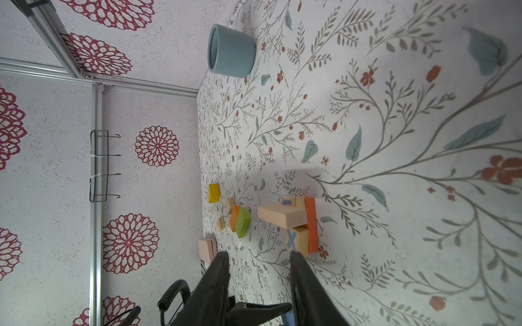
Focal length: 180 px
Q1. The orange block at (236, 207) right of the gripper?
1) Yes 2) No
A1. 2

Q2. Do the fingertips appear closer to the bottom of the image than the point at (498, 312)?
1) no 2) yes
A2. 1

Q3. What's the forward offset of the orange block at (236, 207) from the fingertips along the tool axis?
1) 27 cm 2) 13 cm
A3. 1

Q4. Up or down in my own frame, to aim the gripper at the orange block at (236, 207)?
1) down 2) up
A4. 1

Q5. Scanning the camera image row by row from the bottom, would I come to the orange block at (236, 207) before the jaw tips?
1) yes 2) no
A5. 2

